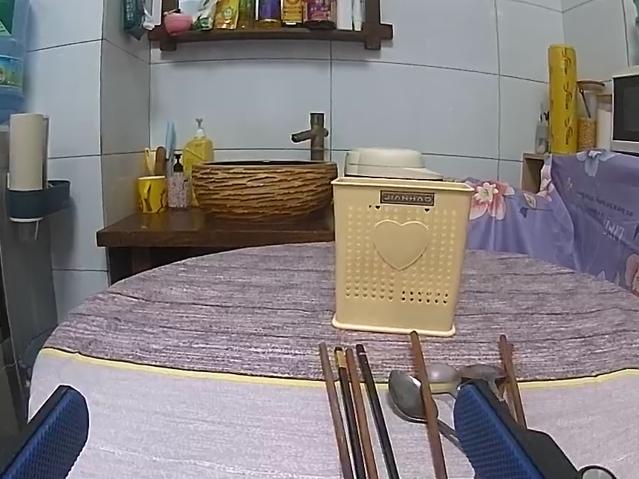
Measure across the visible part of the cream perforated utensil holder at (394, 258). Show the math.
Real span ≈ 12.9 cm
Opposite edges: (336, 253), (463, 259)
Span in pixels = √((463 − 336)² + (259 − 253)²) = 127 px
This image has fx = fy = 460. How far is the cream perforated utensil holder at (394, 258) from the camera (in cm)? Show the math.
Depth = focal length × real span ÷ span in pixels = 460 × 12.9 ÷ 127 = 46.7 cm
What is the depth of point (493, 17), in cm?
129.0
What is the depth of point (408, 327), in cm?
45.8
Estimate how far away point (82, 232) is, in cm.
110.8
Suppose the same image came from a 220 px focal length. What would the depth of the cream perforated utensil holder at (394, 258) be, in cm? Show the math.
Depth = focal length × real span ÷ span in pixels = 220 × 12.9 ÷ 127 = 22.3 cm
